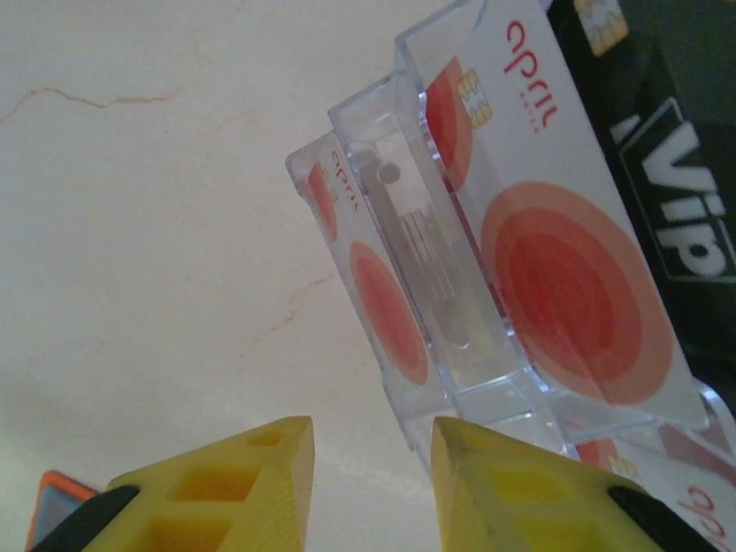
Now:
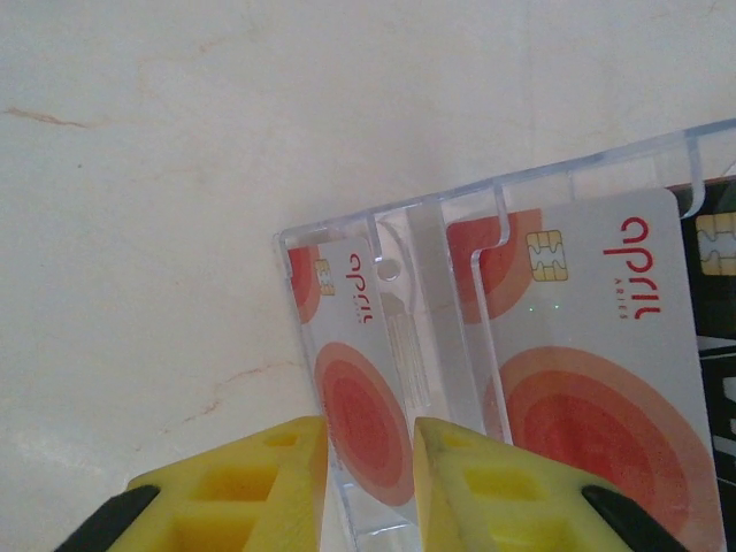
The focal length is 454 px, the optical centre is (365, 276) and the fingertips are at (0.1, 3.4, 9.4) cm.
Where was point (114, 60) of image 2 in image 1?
[175, 40]
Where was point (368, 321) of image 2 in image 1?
[357, 209]
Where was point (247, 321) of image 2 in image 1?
[307, 238]
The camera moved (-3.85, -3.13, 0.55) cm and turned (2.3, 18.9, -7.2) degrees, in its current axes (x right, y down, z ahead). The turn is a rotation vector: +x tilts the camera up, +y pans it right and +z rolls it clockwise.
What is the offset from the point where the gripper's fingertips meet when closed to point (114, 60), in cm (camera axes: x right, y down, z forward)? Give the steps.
Same point in image 1: (175, 40)
Lens distortion: small
Without the rotation = (175, 40) rotated by (-2.3, -18.9, 7.2) degrees = (11, -21)
Parallax in x = 11 - 114 = -103 px
Pixels from centre = 11 - 365 = -354 px
Depth = (focal length × move right - pixels from centre × move ahead) / parallax = (454 × (-3.85) - (-354) × 0.55) / (-103) = (-1747.9 - (-194.7)) / (-103) = -1553.2 / (-103) = 15.1 cm
Right of the camera ≈ -8.5 cm
Down from the camera ≈ -7.3 cm
Offset = (right, down, depth) - fingertips = (-8.5, -7.3, 15.1) - (0.1, 3.4, 9.4) = (-8.6, -10.7, 5.7) cm
Between the fingers? no
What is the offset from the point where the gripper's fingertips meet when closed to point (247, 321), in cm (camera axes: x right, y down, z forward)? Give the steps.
Same point in image 1: (307, 238)
Lens distortion: small
Without the rotation = (307, 238) rotated by (-2.3, -18.9, 7.2) degrees = (148, 236)
Parallax in x = 148 - 247 = -99 px
Pixels from centre = 148 - 365 = -217 px
Depth = (focal length × move right - pixels from centre × move ahead) / parallax = (454 × (-3.85) - (-217) × 0.55) / (-99) = (-1747.9 - (-119.35)) / (-99) = -1628.55 / (-99) = 16.4 cm
Right of the camera = (x - centre x) × depth / focal length = (247 - 365) × 16.4 / 454 = -4.3 cm
Down from the camera = (y - centre y) × depth / focal length = (321 - 276) × 16.4 / 454 = 1.6 cm
Offset = (right, down, depth) - fingertips = (-4.3, 1.6, 16.4) - (0.1, 3.4, 9.4) = (-4.4, -1.8, 7.0) cm
Between the fingers? no
